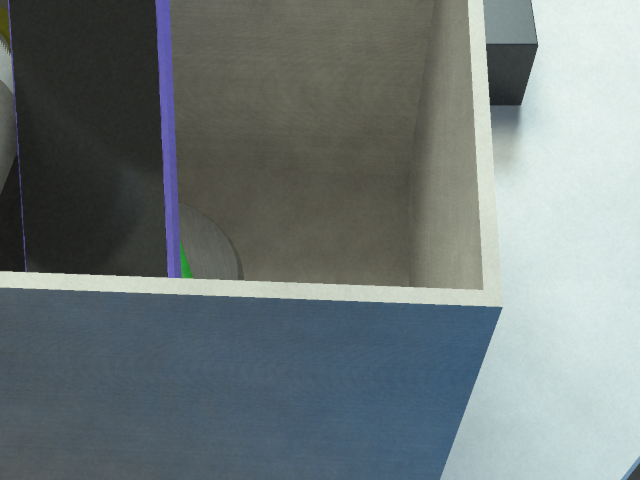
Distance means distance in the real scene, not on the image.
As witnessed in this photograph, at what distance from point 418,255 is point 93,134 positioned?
0.548 ft

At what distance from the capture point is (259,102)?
1.647 ft

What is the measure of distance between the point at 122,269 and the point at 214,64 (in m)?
0.14

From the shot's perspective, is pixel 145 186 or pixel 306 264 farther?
pixel 306 264

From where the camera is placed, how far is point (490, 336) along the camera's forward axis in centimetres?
28.0

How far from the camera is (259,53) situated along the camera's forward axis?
1.545 ft

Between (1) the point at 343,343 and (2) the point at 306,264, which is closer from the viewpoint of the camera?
(1) the point at 343,343

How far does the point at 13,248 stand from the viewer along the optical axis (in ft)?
1.46

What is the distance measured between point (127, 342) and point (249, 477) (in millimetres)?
126

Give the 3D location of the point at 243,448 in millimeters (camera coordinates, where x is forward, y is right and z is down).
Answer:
(368, -28, 77)

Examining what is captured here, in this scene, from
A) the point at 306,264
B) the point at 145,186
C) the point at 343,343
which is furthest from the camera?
the point at 306,264

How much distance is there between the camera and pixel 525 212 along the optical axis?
21.38 inches

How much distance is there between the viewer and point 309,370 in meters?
0.30

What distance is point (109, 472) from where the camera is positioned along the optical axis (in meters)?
0.40

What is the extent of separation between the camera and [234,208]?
539mm

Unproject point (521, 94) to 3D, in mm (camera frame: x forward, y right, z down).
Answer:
(572, 116, -84)

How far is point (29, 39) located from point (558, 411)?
29.7cm

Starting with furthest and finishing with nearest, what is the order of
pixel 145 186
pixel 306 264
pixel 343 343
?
1. pixel 306 264
2. pixel 145 186
3. pixel 343 343

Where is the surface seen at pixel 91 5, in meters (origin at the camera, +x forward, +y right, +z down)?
(0.369, -0.085, -0.087)

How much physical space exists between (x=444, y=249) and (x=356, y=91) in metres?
0.15

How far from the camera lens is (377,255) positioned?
52.4 cm

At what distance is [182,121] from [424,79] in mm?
131
